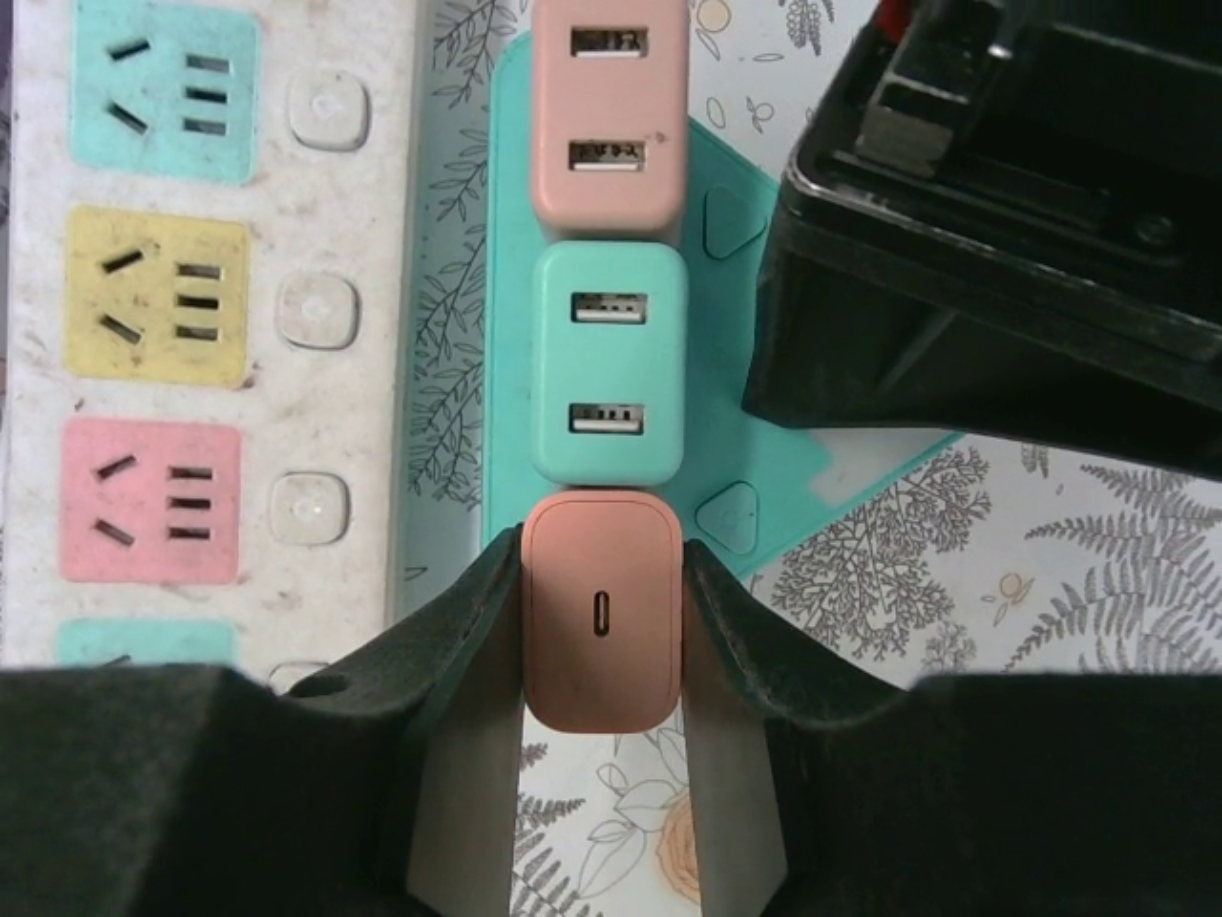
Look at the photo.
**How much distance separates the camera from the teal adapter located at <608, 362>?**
That's 12.3 cm.

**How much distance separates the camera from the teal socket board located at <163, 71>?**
That's 14.9 cm.

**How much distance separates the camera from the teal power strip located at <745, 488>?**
That's 16.7 cm.

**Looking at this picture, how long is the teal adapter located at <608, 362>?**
Somewhere around 4.0 cm.

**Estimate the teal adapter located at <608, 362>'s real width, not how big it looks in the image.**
It measures about 2.5 cm.

